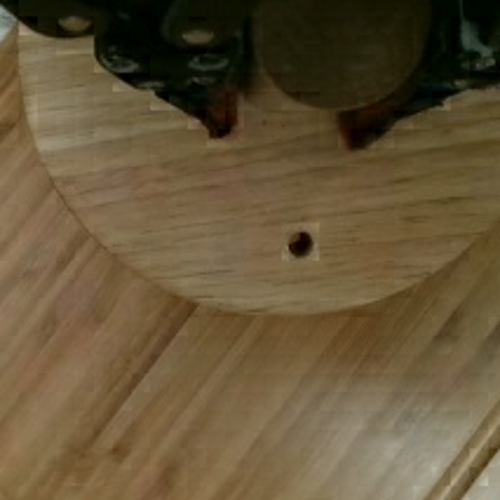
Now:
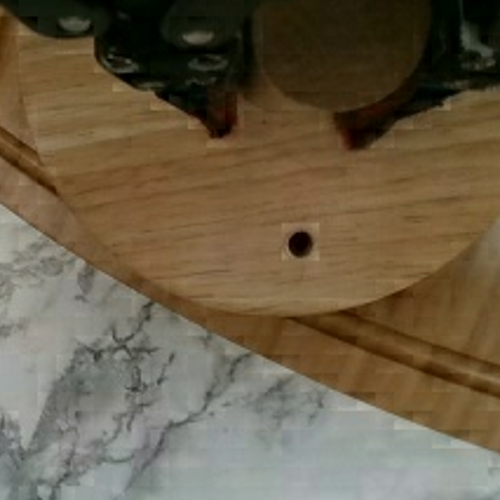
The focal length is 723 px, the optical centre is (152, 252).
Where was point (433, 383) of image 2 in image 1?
out of view
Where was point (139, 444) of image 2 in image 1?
out of view
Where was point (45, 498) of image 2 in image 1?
out of view
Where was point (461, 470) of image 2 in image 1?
out of view
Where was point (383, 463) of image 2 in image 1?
out of view
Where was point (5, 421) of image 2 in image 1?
out of view
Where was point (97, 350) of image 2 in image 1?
out of view
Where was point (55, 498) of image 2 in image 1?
out of view
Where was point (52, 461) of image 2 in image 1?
out of view
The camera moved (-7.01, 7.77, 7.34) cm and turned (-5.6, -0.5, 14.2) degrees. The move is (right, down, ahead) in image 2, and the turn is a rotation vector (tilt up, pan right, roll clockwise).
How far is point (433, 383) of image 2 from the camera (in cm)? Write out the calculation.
Same point in image 1: out of view, so can't triangulate
Depth by eye ≈ 22.8 cm
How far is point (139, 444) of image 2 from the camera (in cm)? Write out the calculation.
Same point in image 1: out of view, so can't triangulate
Depth by eye ≈ 27.5 cm
